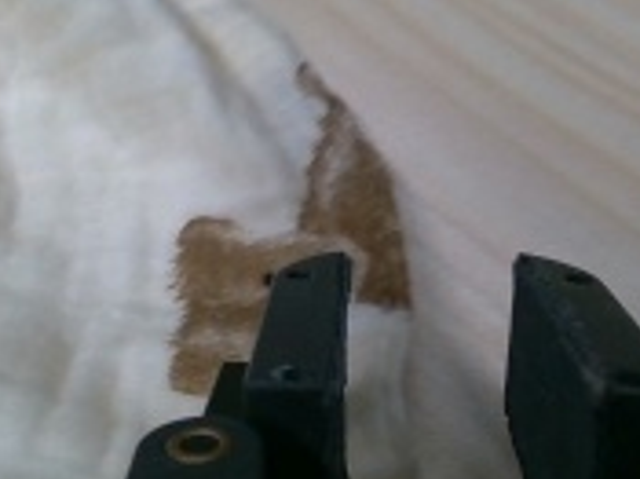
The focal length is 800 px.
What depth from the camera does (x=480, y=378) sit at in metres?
0.121

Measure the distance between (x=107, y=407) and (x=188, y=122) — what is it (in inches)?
2.13

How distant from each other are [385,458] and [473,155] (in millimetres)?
57

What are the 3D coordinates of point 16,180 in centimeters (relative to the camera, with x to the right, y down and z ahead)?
(-5.3, -1.0, 14.0)

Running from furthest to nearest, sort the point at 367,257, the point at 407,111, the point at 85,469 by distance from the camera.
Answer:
the point at 407,111 > the point at 367,257 > the point at 85,469

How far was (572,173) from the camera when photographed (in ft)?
0.449

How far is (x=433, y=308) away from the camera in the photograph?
0.127 metres

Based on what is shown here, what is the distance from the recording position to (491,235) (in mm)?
133

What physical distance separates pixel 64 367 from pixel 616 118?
0.101 metres

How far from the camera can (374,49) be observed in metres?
0.156

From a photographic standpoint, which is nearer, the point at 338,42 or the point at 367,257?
the point at 367,257

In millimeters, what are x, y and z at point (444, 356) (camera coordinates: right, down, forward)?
(19, 18, 120)

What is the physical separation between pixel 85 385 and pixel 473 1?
0.105 m

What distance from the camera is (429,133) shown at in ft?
0.476

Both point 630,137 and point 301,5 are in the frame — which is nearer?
point 630,137

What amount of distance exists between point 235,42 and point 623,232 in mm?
83

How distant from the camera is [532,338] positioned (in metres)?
0.085

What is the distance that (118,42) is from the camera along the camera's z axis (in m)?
0.149

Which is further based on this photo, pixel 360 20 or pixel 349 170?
pixel 360 20

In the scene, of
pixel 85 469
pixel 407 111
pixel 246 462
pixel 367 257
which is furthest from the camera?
pixel 407 111

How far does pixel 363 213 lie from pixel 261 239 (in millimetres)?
18

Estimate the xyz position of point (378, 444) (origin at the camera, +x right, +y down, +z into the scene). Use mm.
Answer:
(8, 29, 113)

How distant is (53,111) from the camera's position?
14.8cm
